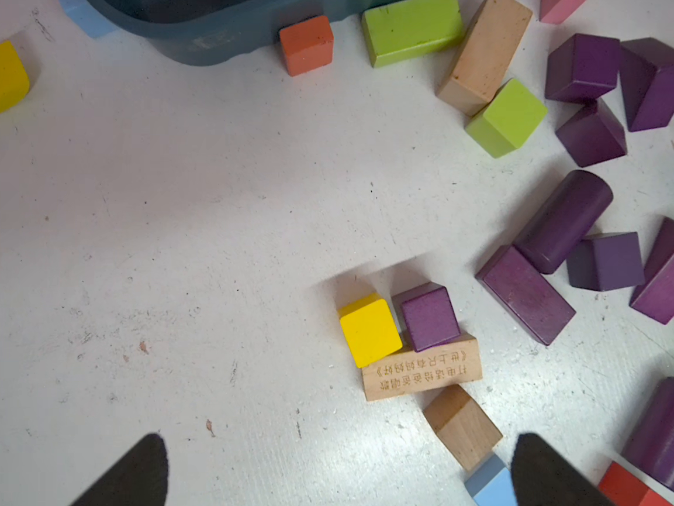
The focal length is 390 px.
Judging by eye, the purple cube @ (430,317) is 228 mm from the camera.
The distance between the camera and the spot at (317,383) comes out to 255 mm.
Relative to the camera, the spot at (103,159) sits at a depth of 245 mm.
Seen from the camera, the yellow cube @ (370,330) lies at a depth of 226 mm.
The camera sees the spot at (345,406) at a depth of 257 mm.
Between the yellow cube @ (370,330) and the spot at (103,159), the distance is 192 mm.
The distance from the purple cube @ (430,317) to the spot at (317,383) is 84 mm.
